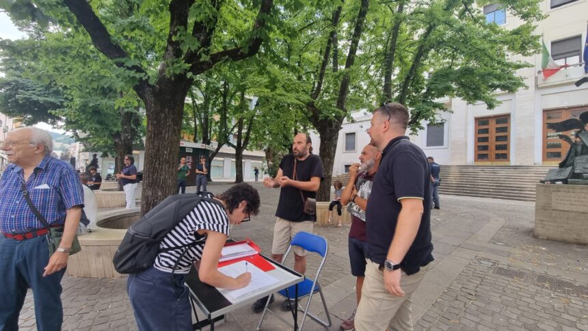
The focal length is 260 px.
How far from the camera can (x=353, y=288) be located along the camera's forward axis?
11.8ft

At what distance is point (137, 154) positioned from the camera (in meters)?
28.5

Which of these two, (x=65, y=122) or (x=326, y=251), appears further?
(x=65, y=122)

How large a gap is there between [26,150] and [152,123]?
2155mm

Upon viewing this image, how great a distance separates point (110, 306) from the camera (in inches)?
121

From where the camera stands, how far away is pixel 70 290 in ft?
11.3

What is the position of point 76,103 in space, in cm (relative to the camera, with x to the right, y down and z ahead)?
(-866, -246, 1047)

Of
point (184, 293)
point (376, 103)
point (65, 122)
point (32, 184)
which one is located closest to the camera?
point (184, 293)

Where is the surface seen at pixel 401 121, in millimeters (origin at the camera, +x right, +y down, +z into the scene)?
(767, -316, 1889)

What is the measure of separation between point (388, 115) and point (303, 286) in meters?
1.86

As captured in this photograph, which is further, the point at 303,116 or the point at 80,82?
the point at 303,116

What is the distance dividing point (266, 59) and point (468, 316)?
5.00 metres

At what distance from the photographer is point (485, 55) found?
8.23 metres

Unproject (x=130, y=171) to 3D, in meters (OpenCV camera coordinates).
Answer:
(-5.05, 0.18, 8.12)

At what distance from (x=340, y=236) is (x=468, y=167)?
1935 cm

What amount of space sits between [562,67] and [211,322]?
2703 cm

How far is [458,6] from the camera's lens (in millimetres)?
8992

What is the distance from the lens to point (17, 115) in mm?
16250

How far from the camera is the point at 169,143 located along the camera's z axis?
4.27 m

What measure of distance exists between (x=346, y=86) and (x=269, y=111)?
310 cm

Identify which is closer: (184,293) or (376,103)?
(184,293)

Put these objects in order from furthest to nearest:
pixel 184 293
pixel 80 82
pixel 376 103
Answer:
pixel 376 103 → pixel 80 82 → pixel 184 293

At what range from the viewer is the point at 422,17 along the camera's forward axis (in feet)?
27.1
